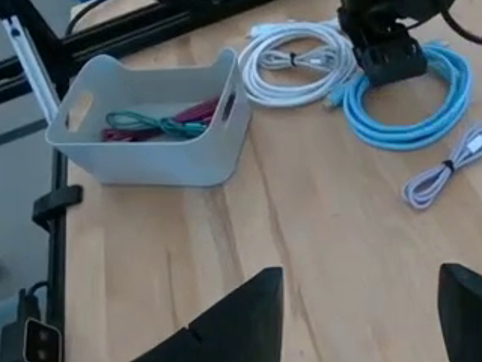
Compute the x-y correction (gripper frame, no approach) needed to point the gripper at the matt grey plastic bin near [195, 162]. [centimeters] Left 13.1 cm and down 8.2 cm.
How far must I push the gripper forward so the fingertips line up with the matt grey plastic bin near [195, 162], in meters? About 0.383 m.
